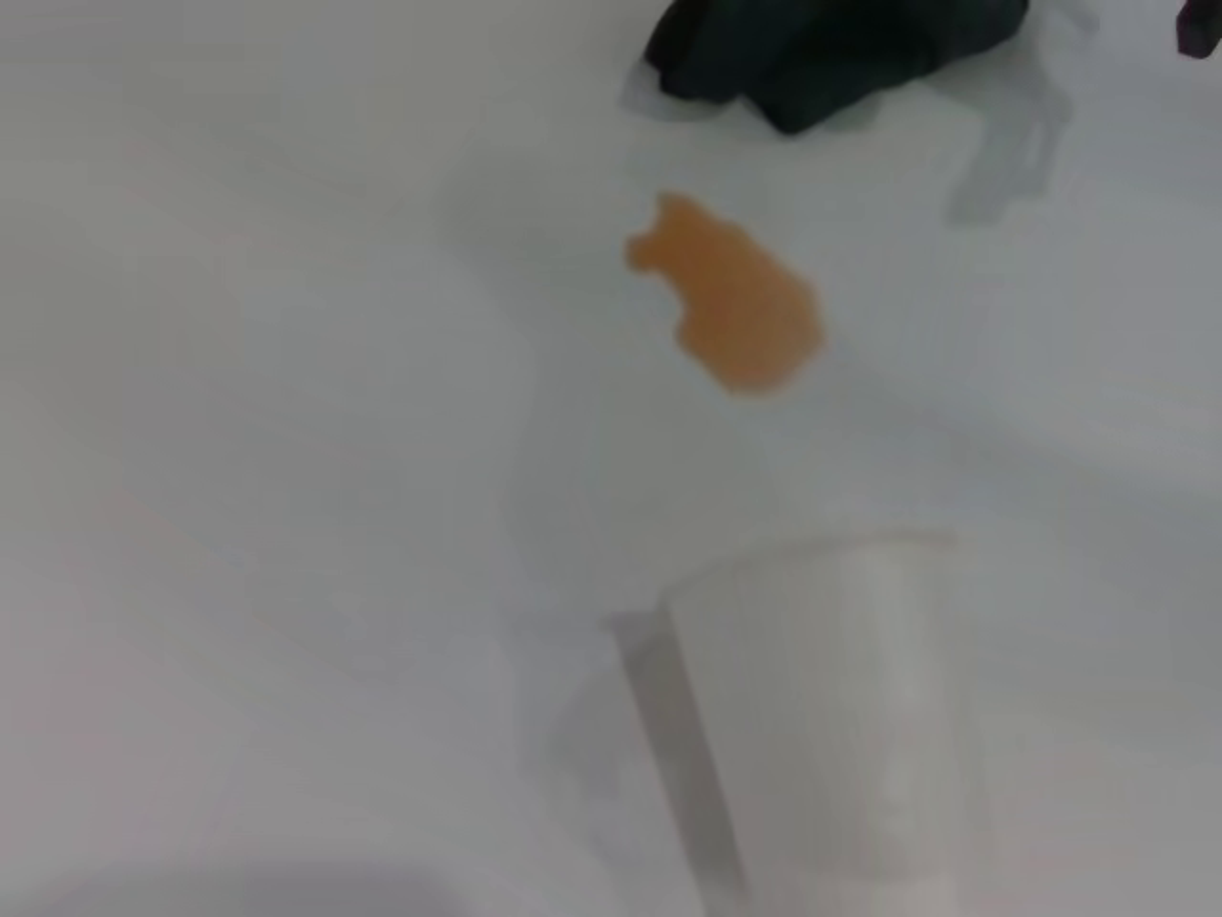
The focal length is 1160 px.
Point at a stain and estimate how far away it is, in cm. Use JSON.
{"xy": [753, 323], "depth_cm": 36.1}
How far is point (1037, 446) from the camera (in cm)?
35.2
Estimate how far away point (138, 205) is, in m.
0.357
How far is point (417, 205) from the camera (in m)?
0.368
